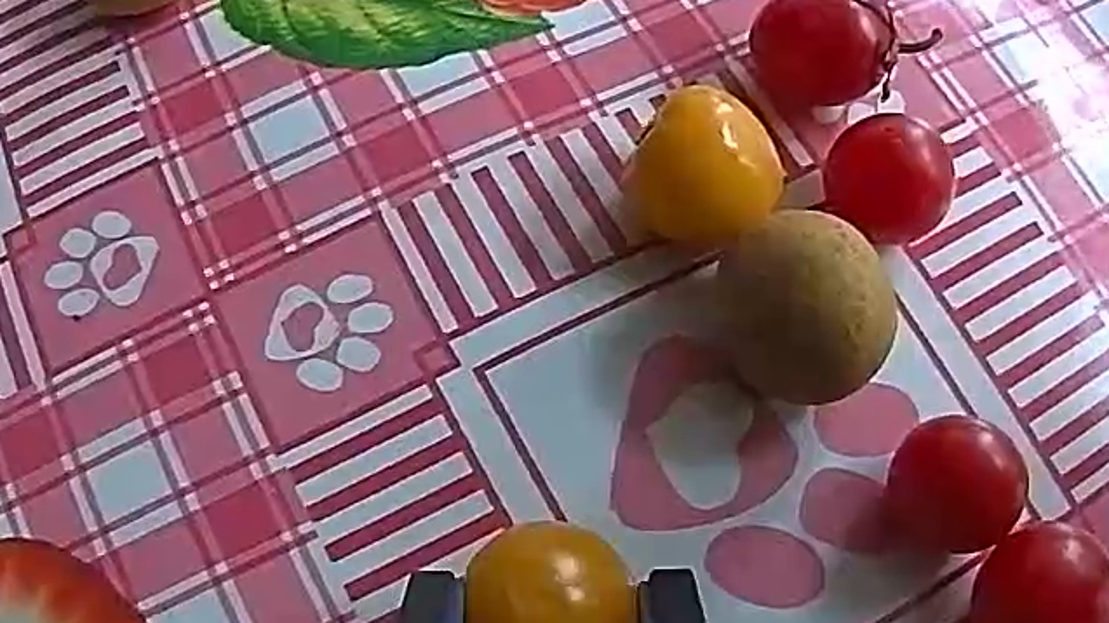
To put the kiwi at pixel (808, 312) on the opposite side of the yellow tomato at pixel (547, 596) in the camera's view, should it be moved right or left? left
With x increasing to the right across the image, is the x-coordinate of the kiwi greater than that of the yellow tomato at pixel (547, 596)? yes
